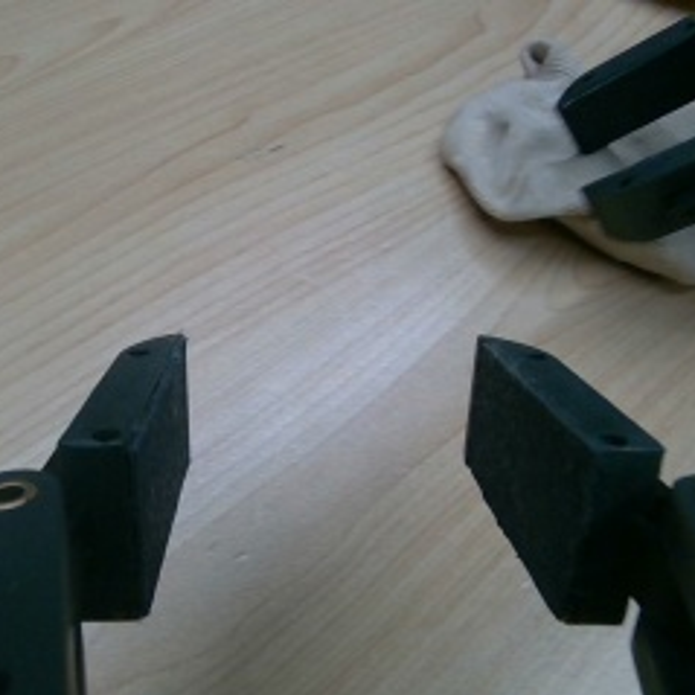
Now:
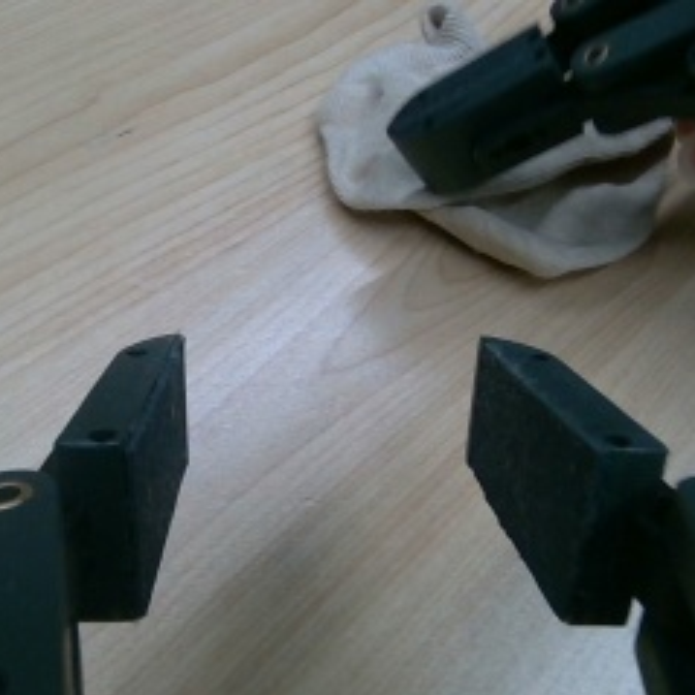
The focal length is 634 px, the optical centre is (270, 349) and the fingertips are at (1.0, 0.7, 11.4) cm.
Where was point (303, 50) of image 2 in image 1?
[429, 80]
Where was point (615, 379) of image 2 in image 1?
out of view
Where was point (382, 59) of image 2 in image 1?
[494, 96]
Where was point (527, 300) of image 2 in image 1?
[661, 305]
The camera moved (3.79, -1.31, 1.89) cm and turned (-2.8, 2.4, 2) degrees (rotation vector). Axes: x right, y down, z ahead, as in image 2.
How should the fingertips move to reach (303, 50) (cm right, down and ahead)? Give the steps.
Match in image 1: (429, 80)
Lens distortion: small
Without the rotation = (429, 80) rotated by (2.8, -2.4, -2) degrees = (394, 40)
Shift in x = 394 - 303 = 91 px
Pixels from centre = 394 - 270 = 124 px
Depth = (focal length * move right - pixels from centre * move ahead) / shift = (634 * 3.79 - 124 * 1.89) / 91 = (2402.86 - 234.36) / 91 = 2168.5 / 91 = 23.8 cm
Right of the camera = (x - centre x) * depth / focal length = (303 - 270) * 23.8 / 634 = 1.2 cm
Down from the camera = (y - centre y) * depth / focal length = (50 - 349) * 23.8 / 634 = -11.2 cm
Offset = (right, down, depth) - fingertips = (1.2, -11.2, 23.8) - (1.0, 0.7, 11.4) = (0.2, -11.9, 12.4) cm
Between the fingers? no
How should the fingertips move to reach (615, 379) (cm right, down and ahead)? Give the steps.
Match in image 1: out of view, so can't triangulate
Depth by eye ≈ 16.1 cm
Right of the camera = (x - centre x) * depth / focal length = (615 - 270) * 16.1 / 634 = 8.8 cm
Down from the camera = (y - centre y) * depth / focal length = (379 - 349) * 16.1 / 634 = 0.8 cm
Offset = (right, down, depth) - fingertips = (8.8, 0.8, 16.1) - (1.0, 0.7, 11.4) = (7.8, 0.1, 4.7) cm
Between the fingers? no
